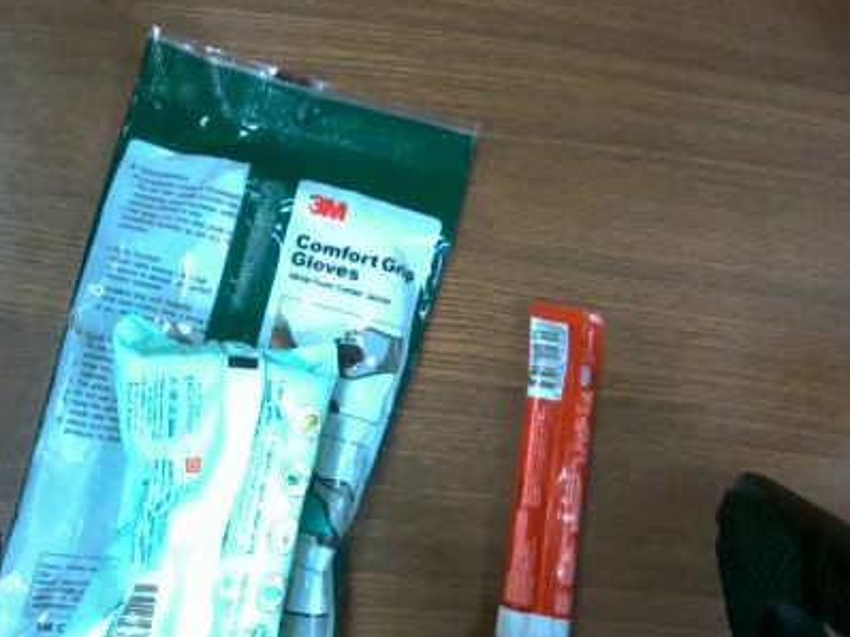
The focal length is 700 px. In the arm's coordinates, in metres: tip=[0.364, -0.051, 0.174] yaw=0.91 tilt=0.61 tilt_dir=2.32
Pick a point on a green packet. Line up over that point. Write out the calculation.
Green packet: at (278, 214)
Going straight down, the gripper lands at: (307, 430)
Offset right in the picture ≈ -0.013 m
Offset up in the picture ≈ 0.081 m
Picture right, in the arm's axes = (cos(yaw), sin(yaw)) = (cos(0.91), sin(0.91)) = (0.614, 0.790)
Picture up, in the arm's axes = (-sin(yaw), cos(yaw)) = (-0.790, 0.614)
Move = offset right × picture right + offset up × picture up = -0.013 × (0.614, 0.790) + 0.081 × (-0.790, 0.614) = (-0.072, 0.039) m
Target = tip + move = (0.364, -0.051) + (-0.072, 0.039) = (0.292, -0.012) m
Distance to move = √((-0.072)² + 0.039²) = 0.082 m
Already lined up (within 0.02 m)? 0.082 ≥ 0.02, so no
